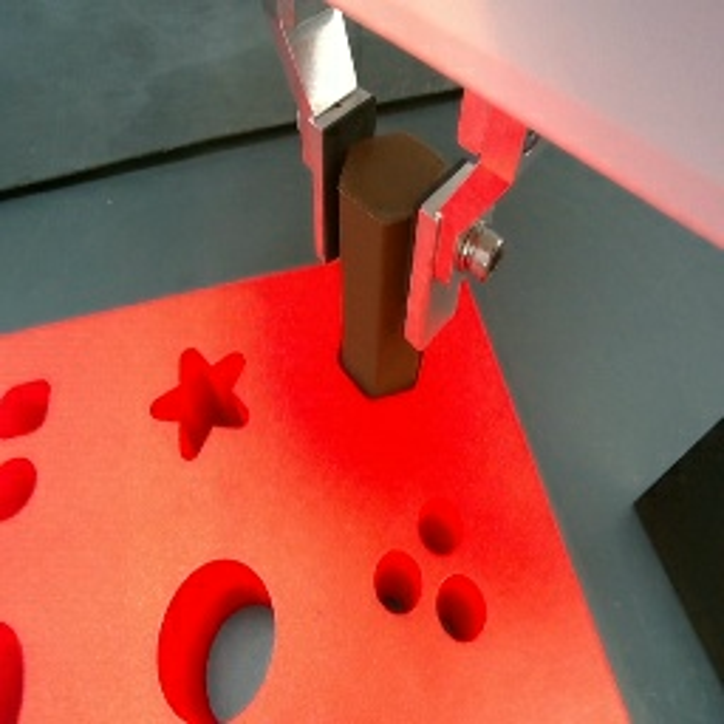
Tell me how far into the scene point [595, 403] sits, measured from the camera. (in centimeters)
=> About 22.3 centimeters.
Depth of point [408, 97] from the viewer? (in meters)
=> About 0.337 meters.
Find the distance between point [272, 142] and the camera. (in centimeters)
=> About 31.7 centimeters.
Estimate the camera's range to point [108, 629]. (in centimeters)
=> About 13.4 centimeters.
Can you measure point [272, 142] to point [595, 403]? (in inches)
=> About 9.6 inches.
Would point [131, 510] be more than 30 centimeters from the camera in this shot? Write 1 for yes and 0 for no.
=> 0
